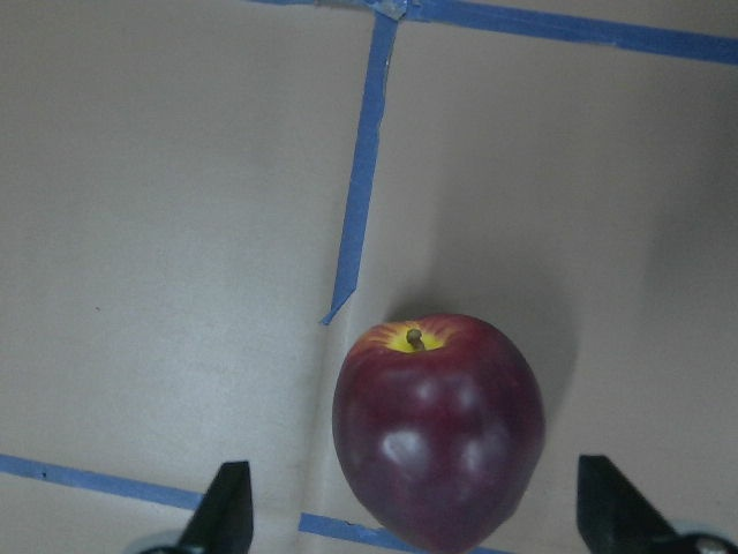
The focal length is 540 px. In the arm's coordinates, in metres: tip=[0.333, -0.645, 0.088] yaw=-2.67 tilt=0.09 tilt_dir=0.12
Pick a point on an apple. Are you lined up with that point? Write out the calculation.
Apple: pixel (437, 427)
Going straight down, the gripper lands at: (412, 436)
Offset right in the image: about 0.009 m
Offset up in the image: about 0.003 m
Image right, in the arm's axes = (cos(yaw), sin(yaw)) = (cos(-2.67), sin(-2.67)) = (-0.891, -0.454)
Image up, in the arm's axes = (-sin(yaw), cos(yaw)) = (0.454, -0.891)
Move = offset right * image right + offset up * image up = 0.009 * (-0.891, -0.454) + 0.003 * (0.454, -0.891) = (-0.007, -0.007) m
Goal = tip + move = (0.333, -0.645) + (-0.007, -0.007) = (0.326, -0.652) m
Distance to move = sqrt((-0.007)^2 + (-0.007)^2) = 0.010 m
Lined up (within 0.02 m)? 0.010 < 0.02, so yes
